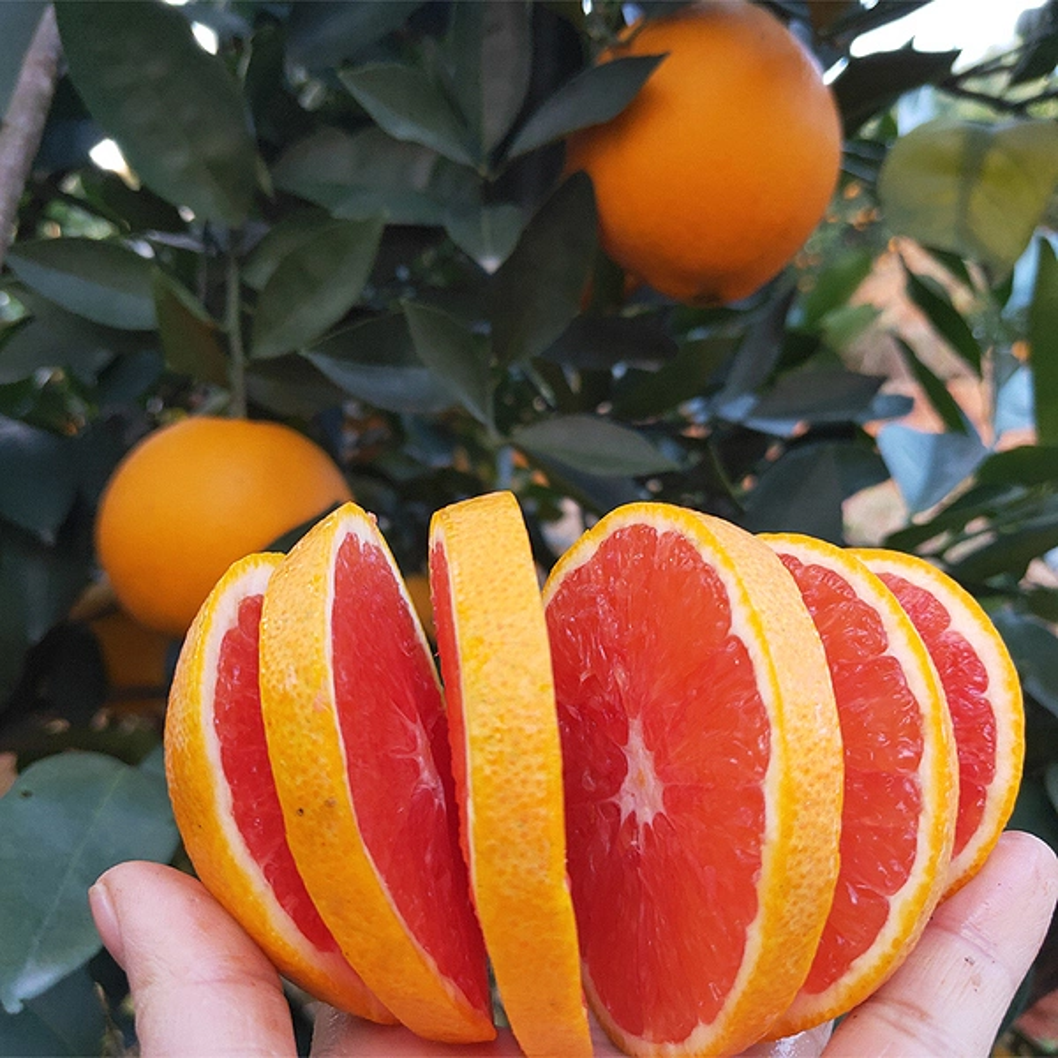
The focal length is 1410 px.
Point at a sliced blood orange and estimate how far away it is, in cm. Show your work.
Pixel: (692, 774)
Edges: (665, 505), (713, 1050)
Size in pixels = sqrt((713 - 665)^2 + (1050 - 505)^2) = 547 px
Real size ≈ 7.5 cm
Distance from the camera = focal length * real size / size in pixels = 1410 * 7.5 / 547 = 19.3 cm
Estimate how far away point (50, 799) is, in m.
0.211
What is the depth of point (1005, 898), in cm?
21.4
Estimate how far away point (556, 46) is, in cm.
26.1
